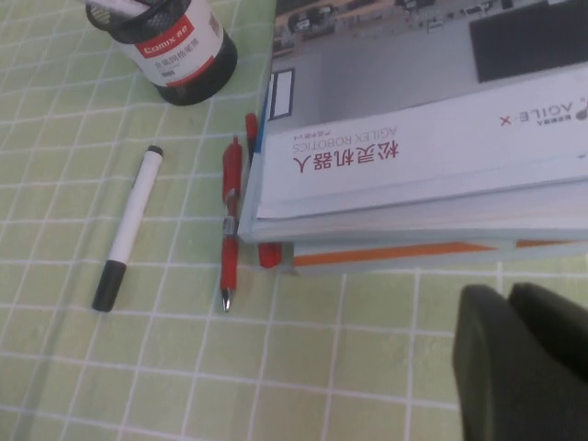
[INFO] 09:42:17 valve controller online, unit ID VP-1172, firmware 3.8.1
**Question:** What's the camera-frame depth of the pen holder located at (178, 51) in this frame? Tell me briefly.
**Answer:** 17.7 in or so.

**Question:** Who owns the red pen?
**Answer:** Can't tell from the photo

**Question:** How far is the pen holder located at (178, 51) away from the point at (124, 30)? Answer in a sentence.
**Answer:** It comes to 1.7 in.

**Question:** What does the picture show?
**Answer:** A table with a stack of books or boxes, a red pen, a white marker with a black cap, and a pen holder, with a dark gripper at the lower right.

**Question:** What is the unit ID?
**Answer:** The unit ID is VP-1172.

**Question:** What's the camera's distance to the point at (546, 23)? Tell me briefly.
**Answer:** Depth: 12.6 in.

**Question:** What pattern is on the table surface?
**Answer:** A grid of lines

